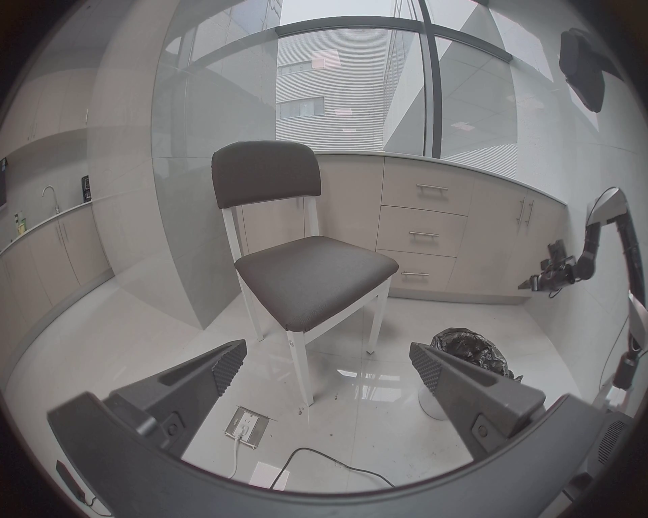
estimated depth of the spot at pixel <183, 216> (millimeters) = 601
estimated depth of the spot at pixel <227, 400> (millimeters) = 471
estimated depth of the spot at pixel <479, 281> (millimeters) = 812
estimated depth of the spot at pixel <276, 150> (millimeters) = 507
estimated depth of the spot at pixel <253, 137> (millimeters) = 973
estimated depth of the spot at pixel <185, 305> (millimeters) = 685
